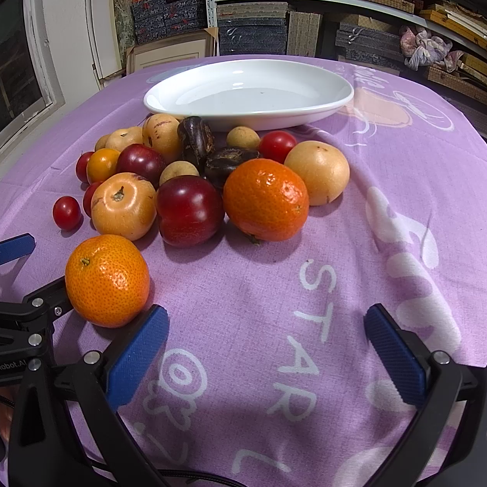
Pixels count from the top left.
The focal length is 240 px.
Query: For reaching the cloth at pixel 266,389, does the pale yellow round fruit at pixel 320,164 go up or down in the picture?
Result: Down.
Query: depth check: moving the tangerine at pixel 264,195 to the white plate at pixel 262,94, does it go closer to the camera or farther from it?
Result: Farther.
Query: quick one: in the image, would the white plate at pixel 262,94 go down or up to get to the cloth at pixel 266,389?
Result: Down.
